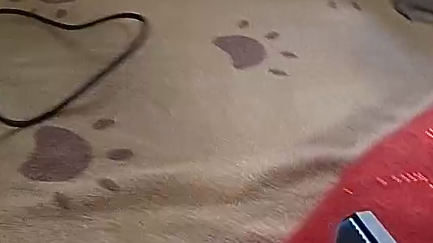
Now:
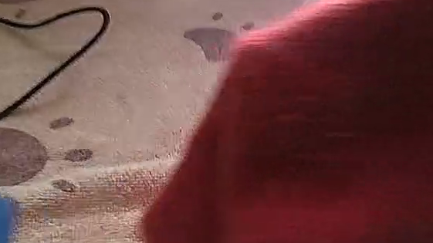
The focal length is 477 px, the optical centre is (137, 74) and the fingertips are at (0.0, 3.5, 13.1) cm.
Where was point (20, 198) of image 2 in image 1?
[70, 194]
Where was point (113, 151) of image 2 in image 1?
[151, 153]
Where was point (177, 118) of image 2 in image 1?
[208, 124]
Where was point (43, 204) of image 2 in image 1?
[91, 200]
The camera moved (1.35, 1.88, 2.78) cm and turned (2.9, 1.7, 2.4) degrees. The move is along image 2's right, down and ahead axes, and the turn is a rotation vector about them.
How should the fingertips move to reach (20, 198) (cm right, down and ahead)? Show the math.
Match in image 1: (70, 194)
Lens distortion: too large to triangulate
Estimated depth ≈ 20.4 cm
Right of the camera ≈ -5.2 cm
Down from the camera ≈ 5.6 cm
Offset = (right, down, depth) − fingertips = (-5.2, 5.6, 20.4) − (0.0, 3.5, 13.1) = (-5.2, 2.1, 7.3) cm
Between the fingers? no
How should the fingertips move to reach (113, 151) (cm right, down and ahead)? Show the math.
Match in image 1: (151, 153)
Lens distortion: small
With the camera's turn undone = (151, 153) rotated by (-2.9, -1.7, -2.4) degrees = (141, 178)
Disparity in x = 141 − 113 = 28 px
Pixels from centre = 141 − 137 = 4 px
Depth = (focal length × move right − pixels from centre × move ahead) ÷ disparity = (477 × 1.35 − 4 × 2.78) ÷ 28 = (643.95 − 11.12) ÷ 28 = 632.83 ÷ 28 = 22.6 cm
Right of the camera = (x − centre x) × depth ÷ focal length = (113 − 137) × 22.6 ÷ 477 = -1.1 cm
Down from the camera = (y − centre y) × depth ÷ focal length = (151 − 74) × 22.6 ÷ 477 = 3.6 cm
Offset = (right, down, depth) − fingertips = (-1.1, 3.6, 22.6) − (0.0, 3.5, 13.1) = (-1.1, 0.1, 9.5) cm
Between the fingers? no
